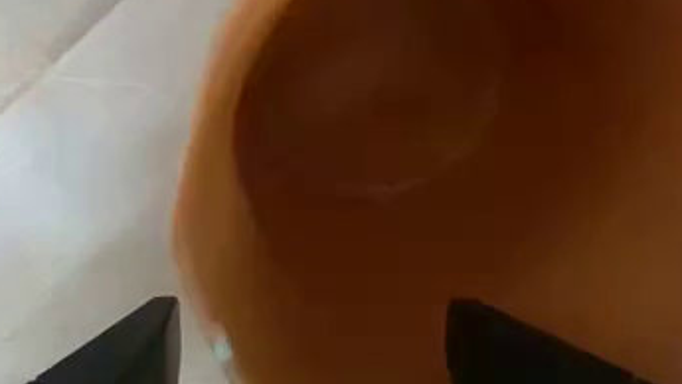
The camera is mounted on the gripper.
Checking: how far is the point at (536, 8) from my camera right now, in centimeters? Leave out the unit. 14.9
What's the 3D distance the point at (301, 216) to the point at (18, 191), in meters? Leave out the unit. 0.074
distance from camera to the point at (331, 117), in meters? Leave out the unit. 0.164
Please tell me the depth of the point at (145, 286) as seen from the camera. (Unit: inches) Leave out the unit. 6.6
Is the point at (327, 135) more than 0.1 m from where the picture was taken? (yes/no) yes
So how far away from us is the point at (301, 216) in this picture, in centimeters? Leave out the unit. 15.5
